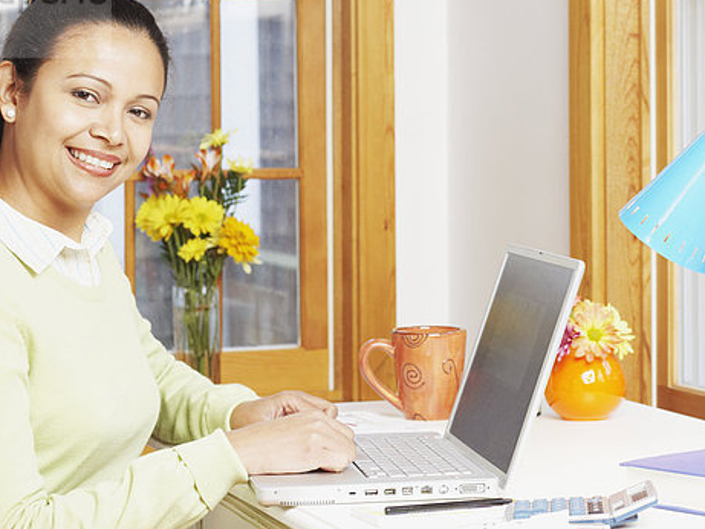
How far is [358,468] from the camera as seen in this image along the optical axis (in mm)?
1455

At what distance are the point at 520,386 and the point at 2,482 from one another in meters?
0.62

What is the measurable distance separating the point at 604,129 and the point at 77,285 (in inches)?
45.0

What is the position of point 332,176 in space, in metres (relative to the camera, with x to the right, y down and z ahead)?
(-0.05, -0.21, 2.90)

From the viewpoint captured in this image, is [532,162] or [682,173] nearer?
[682,173]

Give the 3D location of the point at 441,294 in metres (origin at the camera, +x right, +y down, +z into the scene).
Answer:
(0.21, 0.07, 2.88)

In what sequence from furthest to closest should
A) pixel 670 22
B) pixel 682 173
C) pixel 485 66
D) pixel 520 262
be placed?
pixel 485 66 > pixel 670 22 > pixel 520 262 > pixel 682 173

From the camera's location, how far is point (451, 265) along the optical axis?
9.40 ft

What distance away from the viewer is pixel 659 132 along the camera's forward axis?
2.24 m

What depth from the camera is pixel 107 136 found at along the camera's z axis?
1.50m

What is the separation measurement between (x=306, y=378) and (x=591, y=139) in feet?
3.32

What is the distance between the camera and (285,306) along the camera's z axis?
2.93 m

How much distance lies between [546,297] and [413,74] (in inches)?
56.5

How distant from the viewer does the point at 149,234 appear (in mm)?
2559

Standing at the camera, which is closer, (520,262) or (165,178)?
(520,262)

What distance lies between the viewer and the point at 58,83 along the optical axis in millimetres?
1471

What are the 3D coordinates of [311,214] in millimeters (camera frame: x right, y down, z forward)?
(-101, -121, 2896)

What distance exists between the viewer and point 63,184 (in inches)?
58.6

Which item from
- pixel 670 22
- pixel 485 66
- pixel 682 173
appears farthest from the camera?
pixel 485 66

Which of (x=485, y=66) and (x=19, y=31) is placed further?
(x=485, y=66)

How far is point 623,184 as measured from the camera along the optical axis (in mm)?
2242

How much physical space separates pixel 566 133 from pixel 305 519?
1273 mm

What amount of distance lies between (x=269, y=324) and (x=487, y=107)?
2.47 feet
